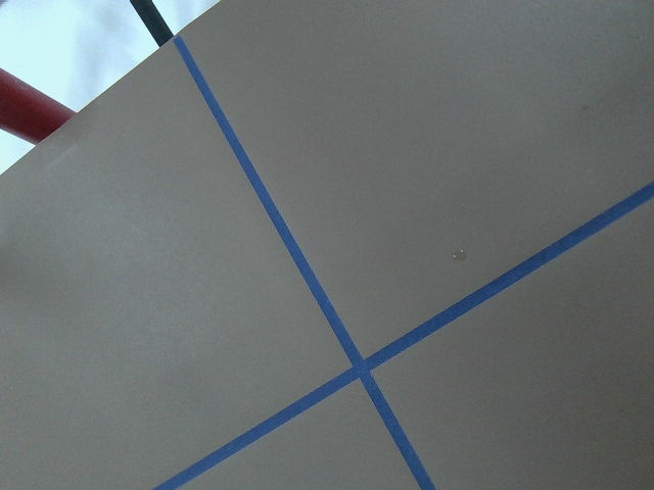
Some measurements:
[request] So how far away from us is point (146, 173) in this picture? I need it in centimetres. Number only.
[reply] 48.0
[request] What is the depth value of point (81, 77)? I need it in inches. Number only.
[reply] 26.2
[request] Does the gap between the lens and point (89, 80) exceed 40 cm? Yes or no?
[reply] Yes
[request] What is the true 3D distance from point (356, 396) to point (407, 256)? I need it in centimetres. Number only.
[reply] 11.9
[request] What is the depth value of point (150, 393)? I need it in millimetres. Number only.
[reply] 431
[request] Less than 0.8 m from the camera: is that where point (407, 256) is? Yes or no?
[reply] Yes
